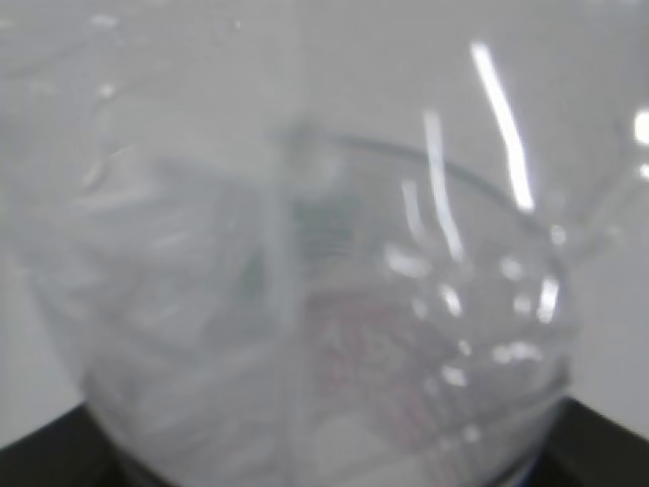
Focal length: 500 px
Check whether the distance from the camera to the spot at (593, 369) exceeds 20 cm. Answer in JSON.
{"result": true}
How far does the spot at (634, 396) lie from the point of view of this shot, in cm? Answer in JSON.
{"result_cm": 28.3}
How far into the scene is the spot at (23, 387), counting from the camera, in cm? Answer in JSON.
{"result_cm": 35.0}
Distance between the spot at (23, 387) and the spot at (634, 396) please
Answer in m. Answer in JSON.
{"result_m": 0.391}
